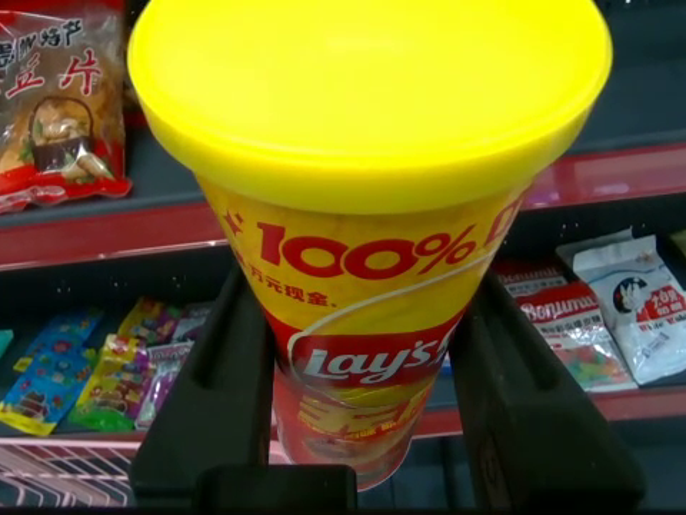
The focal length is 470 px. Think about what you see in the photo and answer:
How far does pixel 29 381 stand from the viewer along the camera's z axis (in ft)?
2.513

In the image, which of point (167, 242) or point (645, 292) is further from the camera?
point (645, 292)

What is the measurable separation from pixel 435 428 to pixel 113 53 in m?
0.626

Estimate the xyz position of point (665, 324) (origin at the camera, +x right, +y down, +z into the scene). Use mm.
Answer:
(479, 99, 703)

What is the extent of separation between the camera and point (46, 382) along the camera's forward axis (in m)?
0.766

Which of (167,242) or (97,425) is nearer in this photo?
(167,242)

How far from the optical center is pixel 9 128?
1.433 ft

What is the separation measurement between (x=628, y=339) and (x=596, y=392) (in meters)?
0.101

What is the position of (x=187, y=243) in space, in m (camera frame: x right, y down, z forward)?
(-0.138, -0.012, 0.412)

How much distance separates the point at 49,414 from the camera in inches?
28.76

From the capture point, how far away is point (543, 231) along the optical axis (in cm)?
84.3

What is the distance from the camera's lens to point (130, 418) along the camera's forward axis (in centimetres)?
70.4

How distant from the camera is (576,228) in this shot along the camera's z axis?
2.774ft

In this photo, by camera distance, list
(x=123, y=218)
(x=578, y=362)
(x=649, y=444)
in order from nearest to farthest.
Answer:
(x=123, y=218) → (x=578, y=362) → (x=649, y=444)

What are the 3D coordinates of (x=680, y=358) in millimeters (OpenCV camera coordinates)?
(488, 146, 683)

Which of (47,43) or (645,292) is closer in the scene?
(47,43)

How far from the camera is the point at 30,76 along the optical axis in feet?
1.455

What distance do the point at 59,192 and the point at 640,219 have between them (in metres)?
0.901

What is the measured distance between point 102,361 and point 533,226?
78.8cm

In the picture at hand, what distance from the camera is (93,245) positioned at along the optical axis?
41.7cm

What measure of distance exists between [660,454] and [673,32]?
82.9 cm

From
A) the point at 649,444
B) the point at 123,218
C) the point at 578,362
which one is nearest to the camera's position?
the point at 123,218

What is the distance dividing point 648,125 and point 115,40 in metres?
0.515
